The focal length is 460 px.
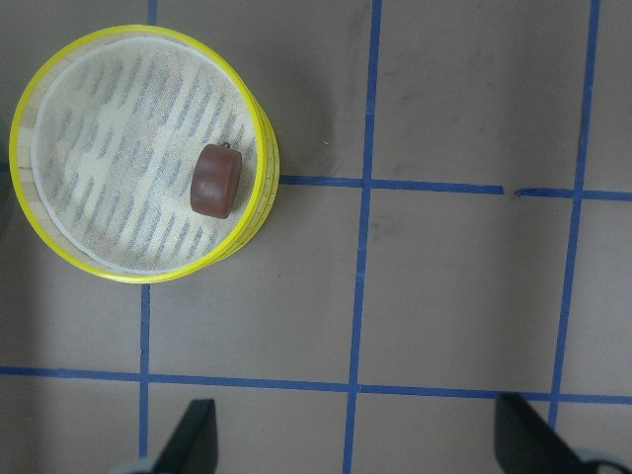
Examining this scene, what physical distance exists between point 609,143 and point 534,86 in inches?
4.19

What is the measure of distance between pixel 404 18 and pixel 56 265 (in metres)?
0.476

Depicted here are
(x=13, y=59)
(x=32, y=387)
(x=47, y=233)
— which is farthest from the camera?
(x=32, y=387)

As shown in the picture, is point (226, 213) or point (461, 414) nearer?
point (226, 213)

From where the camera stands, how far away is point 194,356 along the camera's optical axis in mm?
532

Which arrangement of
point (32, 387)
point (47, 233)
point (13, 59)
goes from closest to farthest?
point (47, 233) < point (13, 59) < point (32, 387)

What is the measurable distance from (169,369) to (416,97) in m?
0.419

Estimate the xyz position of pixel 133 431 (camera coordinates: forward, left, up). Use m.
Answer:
(0.542, 0.224, -0.235)

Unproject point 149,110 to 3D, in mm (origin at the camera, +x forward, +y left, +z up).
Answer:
(418, 158, 114)

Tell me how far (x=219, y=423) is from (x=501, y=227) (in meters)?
0.398

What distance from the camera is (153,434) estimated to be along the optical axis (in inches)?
21.34

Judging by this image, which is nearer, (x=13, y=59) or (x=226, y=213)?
(x=226, y=213)

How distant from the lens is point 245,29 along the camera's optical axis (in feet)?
1.616

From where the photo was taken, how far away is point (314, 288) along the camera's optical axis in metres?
0.523

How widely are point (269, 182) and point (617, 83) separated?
1.307ft

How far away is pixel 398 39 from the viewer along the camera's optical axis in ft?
1.617

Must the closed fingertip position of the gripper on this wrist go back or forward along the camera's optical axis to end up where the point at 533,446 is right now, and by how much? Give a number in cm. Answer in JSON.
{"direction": "back", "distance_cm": 4.1}

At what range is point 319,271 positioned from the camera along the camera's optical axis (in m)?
0.520

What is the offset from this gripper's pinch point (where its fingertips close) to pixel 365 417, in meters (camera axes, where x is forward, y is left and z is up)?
(0.379, -0.041, -0.156)

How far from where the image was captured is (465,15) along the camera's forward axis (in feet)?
1.608

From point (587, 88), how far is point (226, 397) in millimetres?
536

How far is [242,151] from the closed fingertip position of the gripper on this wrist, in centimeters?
30.6

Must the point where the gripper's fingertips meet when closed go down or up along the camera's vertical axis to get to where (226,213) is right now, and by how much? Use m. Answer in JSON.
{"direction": "up", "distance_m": 0.078}

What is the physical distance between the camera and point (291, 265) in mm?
520

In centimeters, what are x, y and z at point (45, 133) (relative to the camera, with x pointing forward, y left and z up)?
(41.1, 25.0, 9.1)

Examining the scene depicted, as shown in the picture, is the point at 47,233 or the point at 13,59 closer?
the point at 47,233

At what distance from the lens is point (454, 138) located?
0.504m
